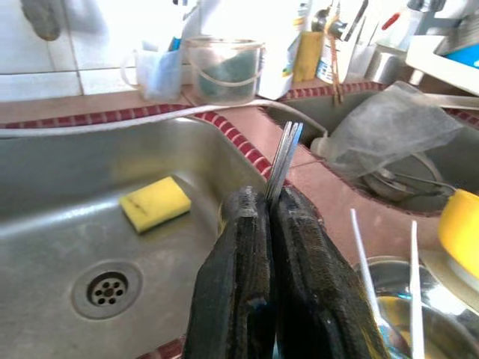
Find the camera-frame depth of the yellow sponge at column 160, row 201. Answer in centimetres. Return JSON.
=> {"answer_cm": 47.6}
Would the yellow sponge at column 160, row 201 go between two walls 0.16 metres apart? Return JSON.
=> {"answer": true}
